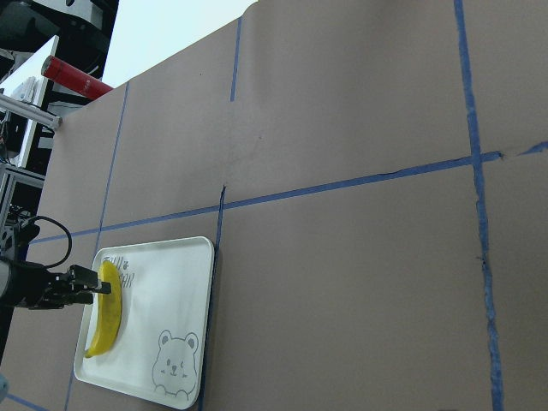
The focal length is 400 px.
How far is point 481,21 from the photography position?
0.472 metres

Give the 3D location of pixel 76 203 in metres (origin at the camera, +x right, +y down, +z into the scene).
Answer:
(-0.520, -0.002, 1.038)

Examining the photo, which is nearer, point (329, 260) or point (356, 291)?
point (356, 291)

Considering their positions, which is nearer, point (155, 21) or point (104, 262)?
point (104, 262)

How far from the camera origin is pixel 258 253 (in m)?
0.596

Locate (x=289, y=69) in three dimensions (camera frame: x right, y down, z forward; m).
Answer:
(0.025, -0.224, 0.660)

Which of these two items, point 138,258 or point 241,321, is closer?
point 241,321

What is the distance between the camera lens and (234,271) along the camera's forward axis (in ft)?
2.025

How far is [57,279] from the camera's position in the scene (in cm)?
64.4

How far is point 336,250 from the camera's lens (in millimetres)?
513

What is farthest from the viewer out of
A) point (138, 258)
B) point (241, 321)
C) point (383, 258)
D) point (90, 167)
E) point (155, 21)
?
point (155, 21)

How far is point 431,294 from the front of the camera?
0.425m

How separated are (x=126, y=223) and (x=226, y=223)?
313mm

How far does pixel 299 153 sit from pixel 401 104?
16.2cm

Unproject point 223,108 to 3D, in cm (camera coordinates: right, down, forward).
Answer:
(-9.6, -18.1, 74.6)

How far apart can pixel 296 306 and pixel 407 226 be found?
18.0 centimetres

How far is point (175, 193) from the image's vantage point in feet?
2.533

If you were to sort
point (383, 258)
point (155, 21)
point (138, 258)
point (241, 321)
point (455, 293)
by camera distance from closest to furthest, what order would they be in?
point (455, 293) < point (383, 258) < point (241, 321) < point (138, 258) < point (155, 21)

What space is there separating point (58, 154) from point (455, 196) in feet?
3.848

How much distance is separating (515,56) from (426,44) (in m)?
0.110

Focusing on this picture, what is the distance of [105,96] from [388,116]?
87.9 centimetres

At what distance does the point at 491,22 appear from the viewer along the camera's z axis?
1.521 ft

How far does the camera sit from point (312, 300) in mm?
516
